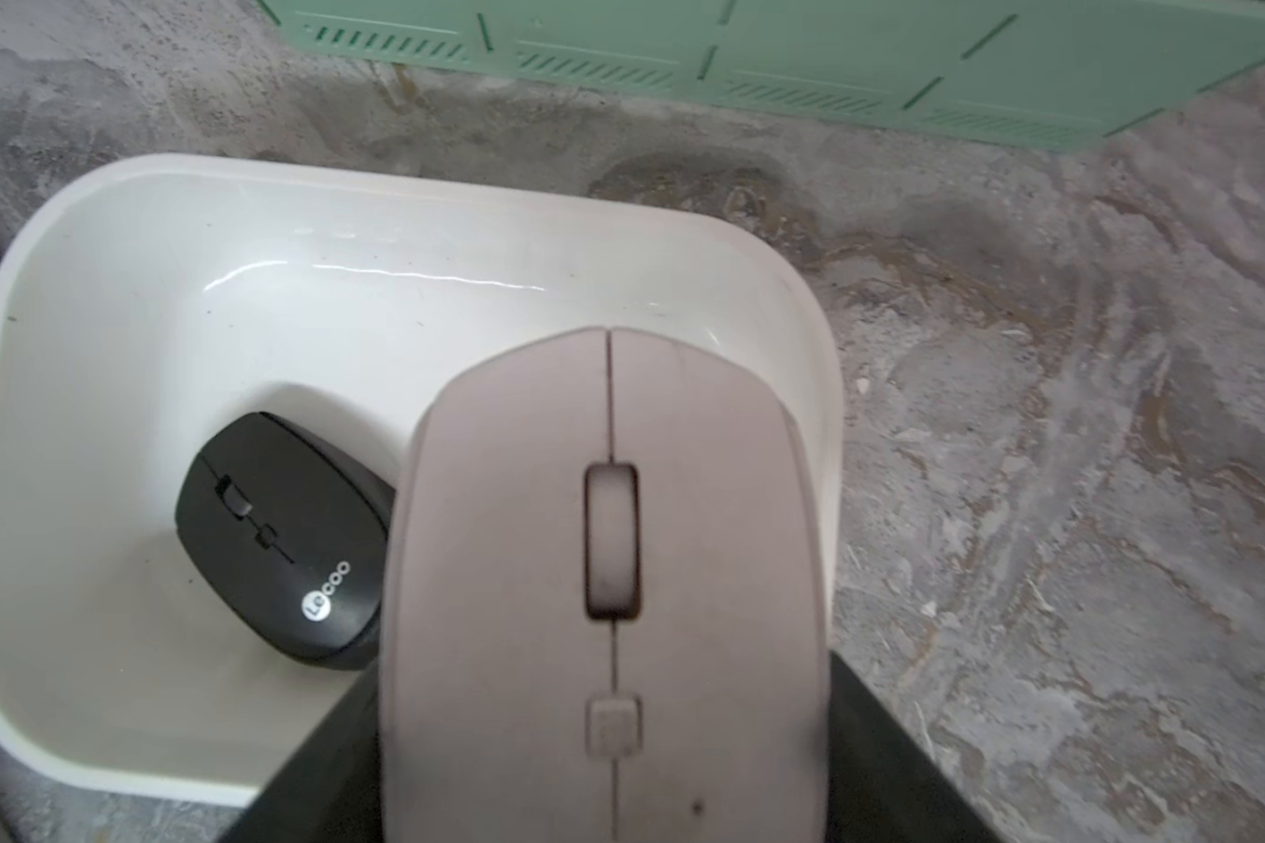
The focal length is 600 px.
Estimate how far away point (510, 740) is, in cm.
7.1
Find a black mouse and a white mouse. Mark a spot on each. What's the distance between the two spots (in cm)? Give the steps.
Black mouse: pixel (284, 510), depth ≈ 20.5 cm
White mouse: pixel (605, 651), depth ≈ 7.4 cm
Offset in the image plane ≈ 11.2 cm
Depth offset = 20.5 − 7.4 = 13.1 cm
Distance = √(offset in the image plane² + depth offset²) = √(11.2² + 13.1²) = 17.2 cm
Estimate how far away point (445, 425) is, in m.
0.082
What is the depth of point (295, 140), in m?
0.245
